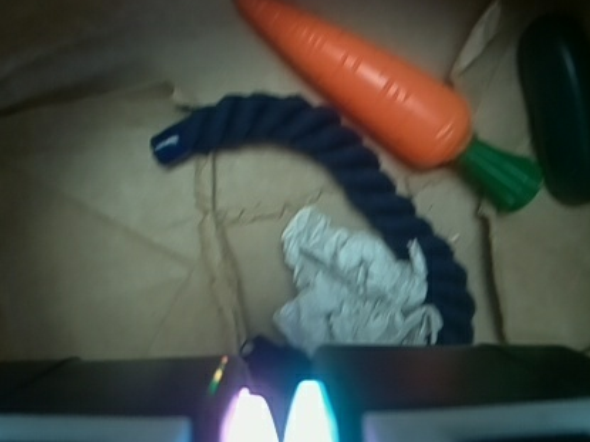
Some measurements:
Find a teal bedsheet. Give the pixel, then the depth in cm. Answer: This image doesn't seem to have a teal bedsheet in it.
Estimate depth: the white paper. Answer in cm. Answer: 18cm
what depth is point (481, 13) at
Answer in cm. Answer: 19cm
